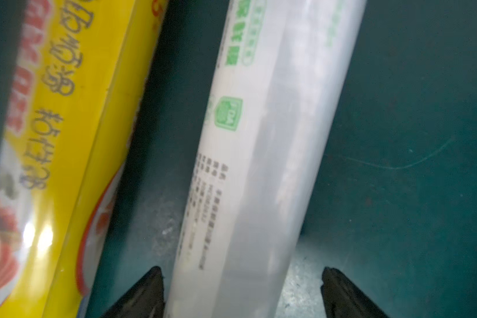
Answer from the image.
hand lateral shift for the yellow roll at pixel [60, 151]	2.6 inches left
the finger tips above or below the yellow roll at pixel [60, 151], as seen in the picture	below
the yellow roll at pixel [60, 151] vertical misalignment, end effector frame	2.4 inches up
